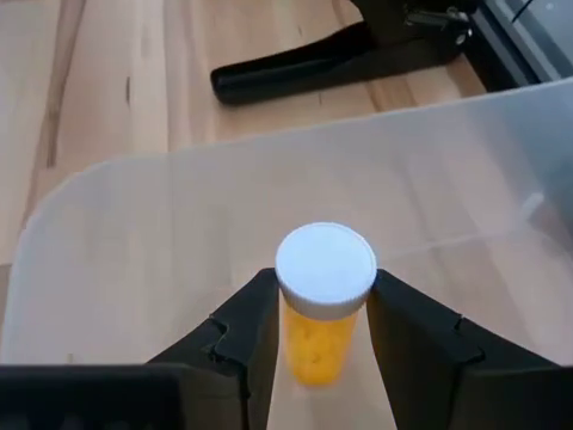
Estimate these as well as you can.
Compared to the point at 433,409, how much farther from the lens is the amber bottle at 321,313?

approx. 2.8 centimeters

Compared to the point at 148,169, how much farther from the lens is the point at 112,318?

approx. 6.2 centimeters

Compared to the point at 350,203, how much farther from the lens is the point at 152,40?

approx. 6.2 centimeters

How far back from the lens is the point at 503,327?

approx. 15.4 centimeters

